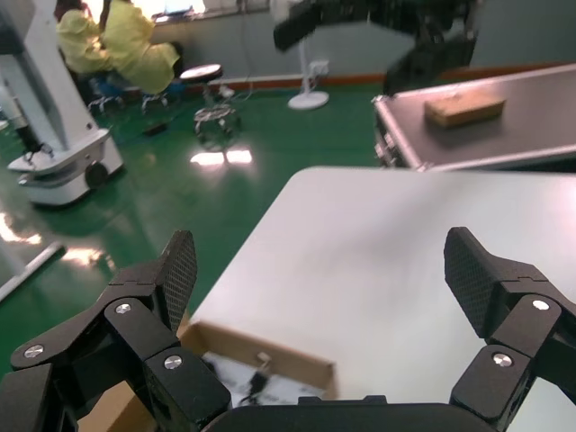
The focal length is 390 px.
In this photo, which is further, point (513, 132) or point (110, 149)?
point (110, 149)

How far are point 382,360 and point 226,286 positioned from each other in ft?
0.782

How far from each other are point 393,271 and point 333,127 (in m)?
2.488

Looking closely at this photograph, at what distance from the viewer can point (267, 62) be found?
359.7cm

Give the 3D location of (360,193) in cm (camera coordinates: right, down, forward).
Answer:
(12.7, -4.0, 68.4)

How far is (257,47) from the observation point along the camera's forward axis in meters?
3.543

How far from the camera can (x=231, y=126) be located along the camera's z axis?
10.084 feet

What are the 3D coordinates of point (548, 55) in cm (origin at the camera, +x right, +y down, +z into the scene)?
(201.3, -124.2, 297.8)

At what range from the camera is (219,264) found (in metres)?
1.843

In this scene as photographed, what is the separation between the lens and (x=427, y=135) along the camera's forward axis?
1.386m

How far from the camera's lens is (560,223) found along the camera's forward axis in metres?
0.546

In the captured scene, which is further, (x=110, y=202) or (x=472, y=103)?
(x=110, y=202)

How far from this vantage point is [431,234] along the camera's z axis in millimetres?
573

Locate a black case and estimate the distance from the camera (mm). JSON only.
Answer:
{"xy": [542, 125], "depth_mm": 1336}

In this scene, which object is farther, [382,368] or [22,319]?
[22,319]

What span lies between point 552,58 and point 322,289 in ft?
11.263

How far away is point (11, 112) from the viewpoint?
6.566ft

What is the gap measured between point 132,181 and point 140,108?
143.7 centimetres
